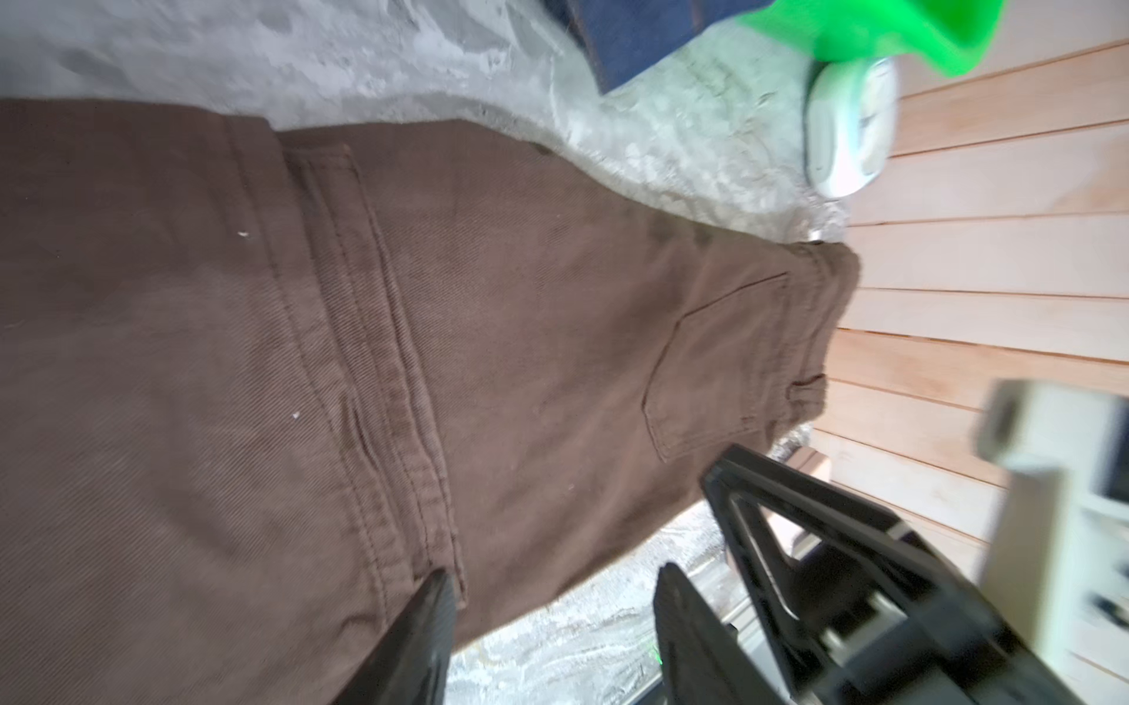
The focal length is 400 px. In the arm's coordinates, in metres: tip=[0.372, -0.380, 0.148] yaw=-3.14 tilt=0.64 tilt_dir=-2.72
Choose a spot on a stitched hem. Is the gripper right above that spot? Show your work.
Stitched hem: at (366, 342)
Where the gripper would land: (411, 433)
Gap right in the image ~ -0.016 m
Gap up in the image ~ 0.043 m
Image right, in the arm's axes = (cos(yaw), sin(yaw)) = (cos(-3.14), sin(-3.14)) = (-1.000, -0.002)
Image up, in the arm's axes = (-sin(yaw), cos(yaw)) = (0.002, -1.000)
Move = gap right * image right + gap up * image up = -0.016 * (-1.000, -0.002) + 0.043 * (0.002, -1.000) = (0.016, -0.043) m
Target = tip + move = (0.372, -0.380) + (0.016, -0.043) = (0.388, -0.423) m
Distance to move = sqrt(0.016**2 + (-0.043)**2) = 0.046 m
Lined up (within 0.02 m)? 0.046 >= 0.02, so no
